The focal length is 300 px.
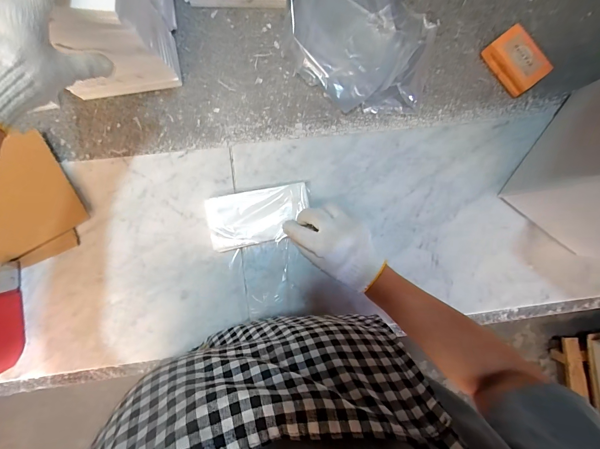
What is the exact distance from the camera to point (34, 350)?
0.432 metres

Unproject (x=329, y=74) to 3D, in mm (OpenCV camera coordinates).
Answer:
(47, -237, 475)

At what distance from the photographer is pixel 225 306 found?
457 millimetres

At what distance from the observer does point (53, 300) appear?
0.435 m

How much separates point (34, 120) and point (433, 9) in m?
0.659

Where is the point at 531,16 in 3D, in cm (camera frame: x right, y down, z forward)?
(40.5, -36.6, 52.9)

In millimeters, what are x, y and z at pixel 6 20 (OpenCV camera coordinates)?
(-234, -163, 241)

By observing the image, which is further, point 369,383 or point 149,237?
point 149,237

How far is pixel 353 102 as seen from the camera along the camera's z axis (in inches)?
18.95

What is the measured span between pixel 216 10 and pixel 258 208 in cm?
32.9

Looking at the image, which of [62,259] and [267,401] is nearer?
[267,401]

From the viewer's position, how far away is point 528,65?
1.585ft

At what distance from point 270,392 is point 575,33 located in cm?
75.8

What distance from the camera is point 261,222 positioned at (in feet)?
1.457

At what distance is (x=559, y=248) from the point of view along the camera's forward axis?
1.619ft

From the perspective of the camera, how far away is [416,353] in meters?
0.383

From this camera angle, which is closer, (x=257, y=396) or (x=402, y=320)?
(x=257, y=396)

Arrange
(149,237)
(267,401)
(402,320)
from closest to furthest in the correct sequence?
(267,401)
(402,320)
(149,237)

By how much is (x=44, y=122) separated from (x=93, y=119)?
0.068 meters

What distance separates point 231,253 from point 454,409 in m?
0.339

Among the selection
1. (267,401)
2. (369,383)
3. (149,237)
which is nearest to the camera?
(267,401)

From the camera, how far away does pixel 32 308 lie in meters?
0.433

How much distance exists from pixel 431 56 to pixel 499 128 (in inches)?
6.50
